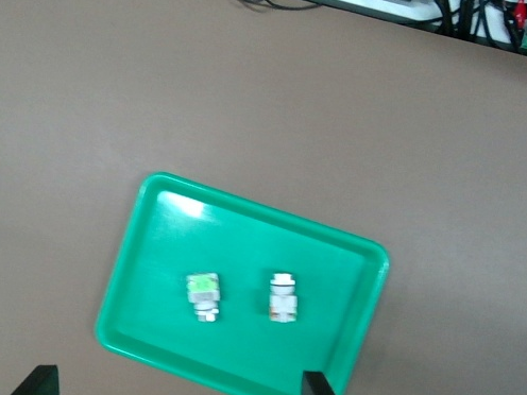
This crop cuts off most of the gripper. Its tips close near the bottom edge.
<question>I want to point straight at the green tray at (189, 227). In my camera view, up or down? Tell me briefly.</question>
<answer>Up.</answer>
<question>What distance along the pointing axis separates the jaws from the green tray at (189, 227)? Tell me briefly.</question>
<answer>40.6 centimetres or so.</answer>
